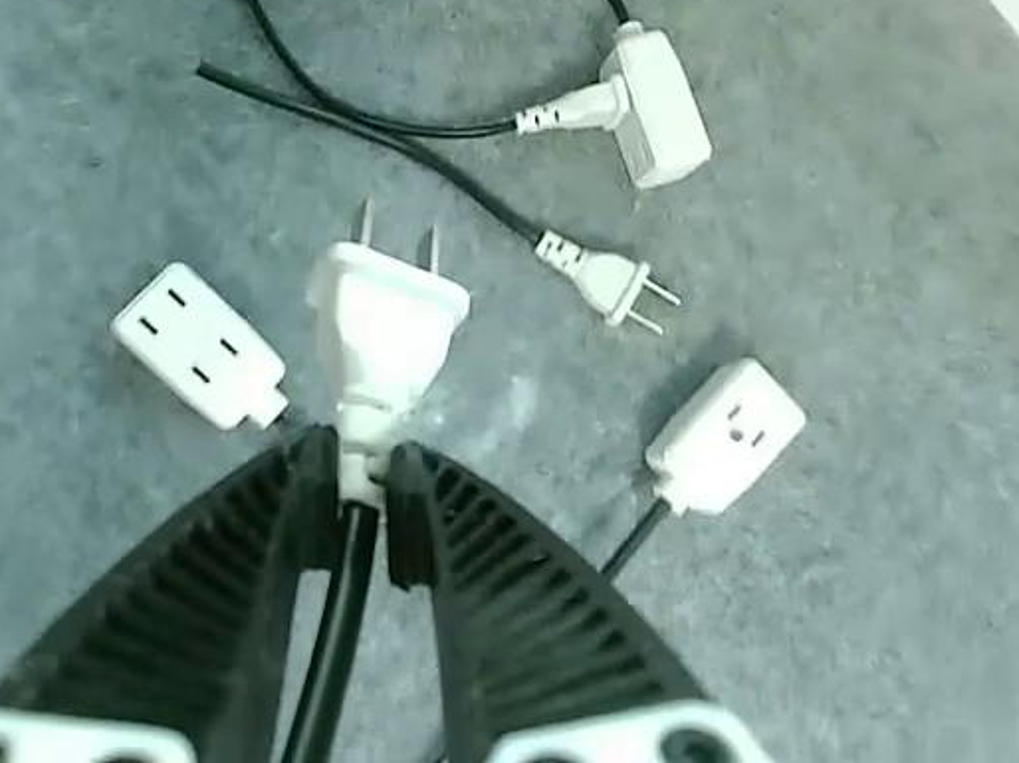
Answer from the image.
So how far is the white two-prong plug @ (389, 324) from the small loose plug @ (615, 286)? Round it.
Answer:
7 inches.
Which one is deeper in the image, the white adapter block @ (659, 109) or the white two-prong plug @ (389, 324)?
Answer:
The white adapter block.
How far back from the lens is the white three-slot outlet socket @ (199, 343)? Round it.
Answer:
11 inches.
